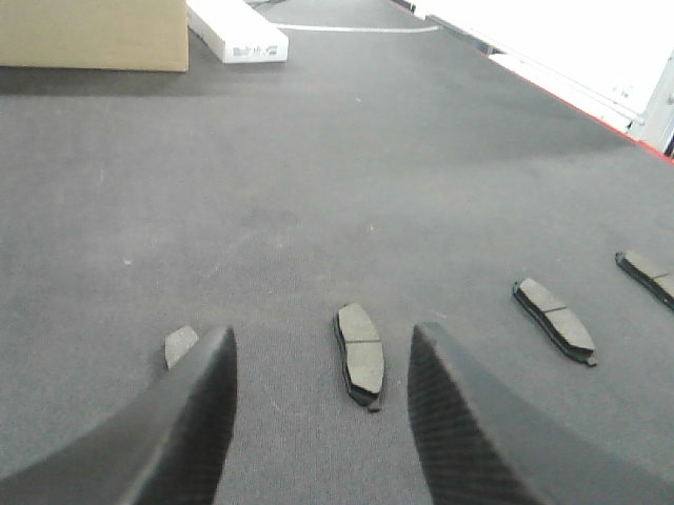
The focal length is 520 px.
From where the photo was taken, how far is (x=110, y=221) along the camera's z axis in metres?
0.570

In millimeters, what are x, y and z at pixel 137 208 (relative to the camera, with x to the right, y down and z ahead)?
(-210, -26, 595)

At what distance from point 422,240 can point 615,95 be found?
2.217 feet

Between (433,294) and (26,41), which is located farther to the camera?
(26,41)

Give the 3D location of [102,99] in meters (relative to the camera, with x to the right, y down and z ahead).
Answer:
(-0.345, -0.209, 0.825)

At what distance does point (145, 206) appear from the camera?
599 mm

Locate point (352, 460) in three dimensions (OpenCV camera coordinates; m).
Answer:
(0.022, 0.166, 0.378)

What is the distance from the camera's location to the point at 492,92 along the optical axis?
3.565 feet

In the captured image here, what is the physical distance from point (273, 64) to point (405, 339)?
749mm

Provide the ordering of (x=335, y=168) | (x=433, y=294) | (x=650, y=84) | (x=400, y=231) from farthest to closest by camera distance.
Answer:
(x=650, y=84)
(x=335, y=168)
(x=400, y=231)
(x=433, y=294)

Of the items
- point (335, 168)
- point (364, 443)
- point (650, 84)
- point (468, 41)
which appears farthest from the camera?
point (468, 41)

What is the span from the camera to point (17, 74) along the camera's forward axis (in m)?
0.861

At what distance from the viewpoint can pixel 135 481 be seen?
2.63 inches

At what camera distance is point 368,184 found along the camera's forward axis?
2.309 ft

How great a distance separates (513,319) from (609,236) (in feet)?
0.817

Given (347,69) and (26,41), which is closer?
(26,41)

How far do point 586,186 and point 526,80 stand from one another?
49.0cm

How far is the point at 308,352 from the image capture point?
0.453 m

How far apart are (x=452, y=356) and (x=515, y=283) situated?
1.641ft

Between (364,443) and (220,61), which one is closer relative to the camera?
(364,443)

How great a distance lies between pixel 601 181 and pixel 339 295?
1.706 ft

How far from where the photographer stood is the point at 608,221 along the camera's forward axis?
2.308ft

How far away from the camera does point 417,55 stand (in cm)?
124.0
